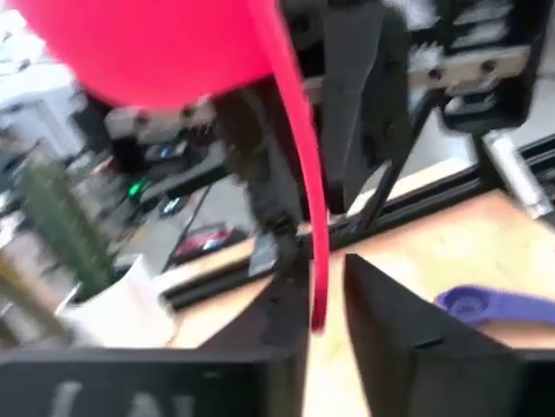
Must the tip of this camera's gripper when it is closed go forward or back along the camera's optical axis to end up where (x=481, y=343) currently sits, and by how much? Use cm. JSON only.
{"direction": "back", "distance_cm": 5.1}

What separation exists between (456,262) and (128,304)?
48.0cm

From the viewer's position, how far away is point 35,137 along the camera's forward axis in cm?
458.7

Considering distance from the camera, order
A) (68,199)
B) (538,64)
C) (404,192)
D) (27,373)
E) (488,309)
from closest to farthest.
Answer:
(27,373), (538,64), (488,309), (68,199), (404,192)

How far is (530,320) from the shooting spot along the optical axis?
13.92 inches

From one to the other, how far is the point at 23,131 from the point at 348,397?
17.361ft

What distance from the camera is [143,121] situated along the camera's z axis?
0.550ft

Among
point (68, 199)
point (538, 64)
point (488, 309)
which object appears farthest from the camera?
point (68, 199)

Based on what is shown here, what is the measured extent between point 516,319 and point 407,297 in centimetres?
36.4

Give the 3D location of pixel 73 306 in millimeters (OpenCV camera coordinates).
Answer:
(-311, 149, 580)

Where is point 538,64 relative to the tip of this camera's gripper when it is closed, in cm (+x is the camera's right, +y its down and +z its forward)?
(8.7, -7.6, 3.2)

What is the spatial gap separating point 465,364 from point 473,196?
0.636 metres

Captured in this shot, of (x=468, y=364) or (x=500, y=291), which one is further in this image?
(x=500, y=291)

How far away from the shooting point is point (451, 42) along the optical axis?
0.146m

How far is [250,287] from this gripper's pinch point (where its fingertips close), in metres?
0.573

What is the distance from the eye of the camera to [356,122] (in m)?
0.110

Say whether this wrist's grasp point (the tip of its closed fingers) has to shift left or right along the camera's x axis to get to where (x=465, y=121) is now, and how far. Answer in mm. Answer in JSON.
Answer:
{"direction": "right", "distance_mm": 68}

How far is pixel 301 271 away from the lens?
0.097 meters

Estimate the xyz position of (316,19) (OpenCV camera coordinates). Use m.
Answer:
(0.014, -0.069, 0.137)

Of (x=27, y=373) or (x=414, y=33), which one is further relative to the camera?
(x=414, y=33)

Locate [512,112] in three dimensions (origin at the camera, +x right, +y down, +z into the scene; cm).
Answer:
(10.0, -4.0, 15.4)

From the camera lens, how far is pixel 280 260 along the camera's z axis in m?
0.674

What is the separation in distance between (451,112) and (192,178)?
0.948 metres

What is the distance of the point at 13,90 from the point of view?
4.495 meters

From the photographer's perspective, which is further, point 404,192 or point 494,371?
point 404,192

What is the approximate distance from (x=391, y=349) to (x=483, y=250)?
491mm

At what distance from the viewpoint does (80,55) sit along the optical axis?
87 mm
